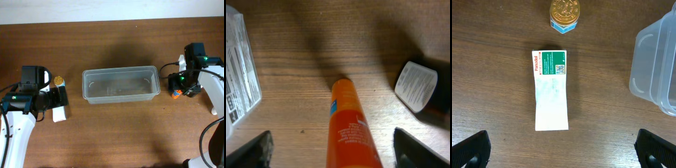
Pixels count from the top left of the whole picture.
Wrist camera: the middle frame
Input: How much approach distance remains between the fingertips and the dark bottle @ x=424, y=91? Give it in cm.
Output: Around 3.6cm forward.
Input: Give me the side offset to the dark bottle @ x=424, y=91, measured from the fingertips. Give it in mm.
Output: My estimate is 78mm to the right.
